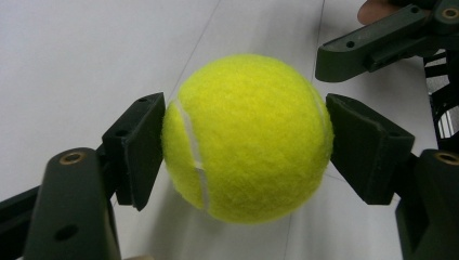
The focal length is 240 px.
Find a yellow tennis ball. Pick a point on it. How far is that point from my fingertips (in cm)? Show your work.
Where the fingertips would meet: pixel (239, 119), depth ≈ 10.8 cm
Yellow tennis ball: pixel (246, 137), depth ≈ 6.1 cm
Ahead = object depth - fingertip depth = 6.1 - 10.8 = -4.7 cm
Right of the fingertips ≈ 0.0 cm
Down from the fingertips ≈ 0.6 cm
Total distance = sqrt(ahead^2 + right^2 + down^2) = sqrt((-4.7)^2 + 0.0^2 + 0.6^2) = 4.7 cm
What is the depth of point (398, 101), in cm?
19.7
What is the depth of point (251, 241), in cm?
12.4
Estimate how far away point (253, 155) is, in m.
0.06
